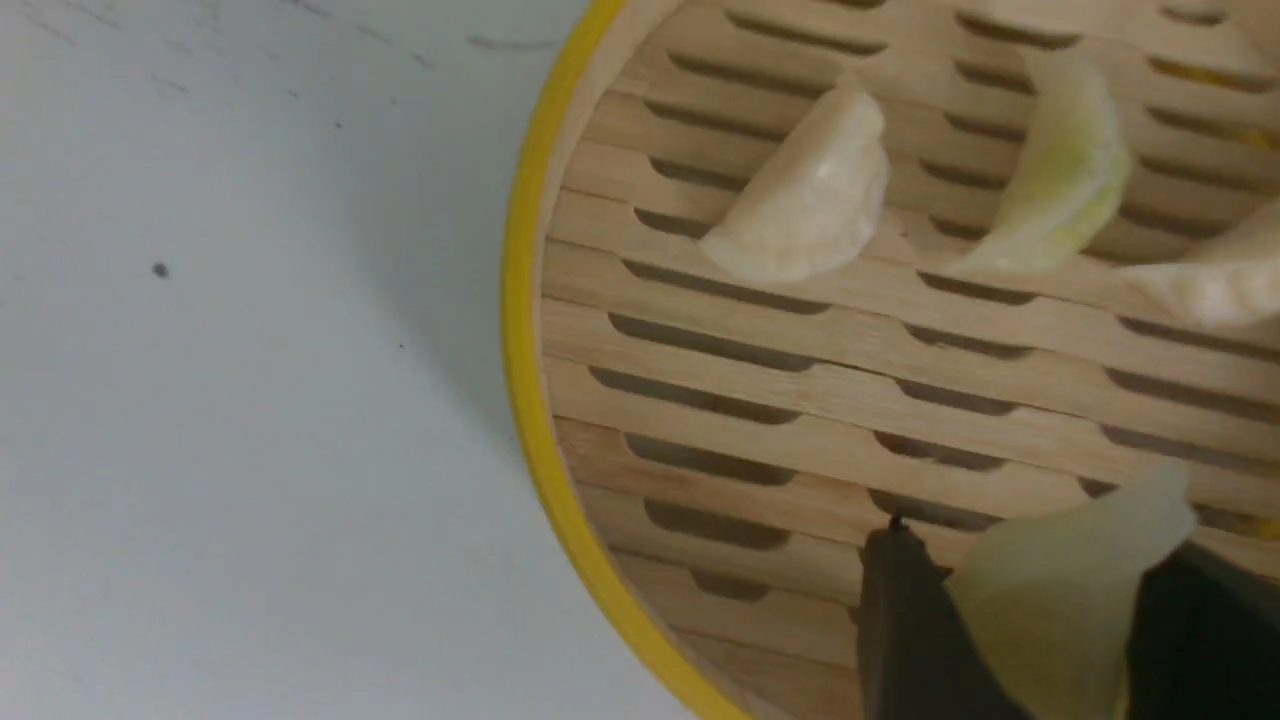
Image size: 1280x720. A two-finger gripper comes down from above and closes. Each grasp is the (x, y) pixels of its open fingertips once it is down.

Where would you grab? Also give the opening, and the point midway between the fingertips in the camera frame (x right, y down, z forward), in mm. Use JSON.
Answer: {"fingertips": [[732, 133], [887, 265]], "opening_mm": 50, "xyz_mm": [37, -44, 221]}

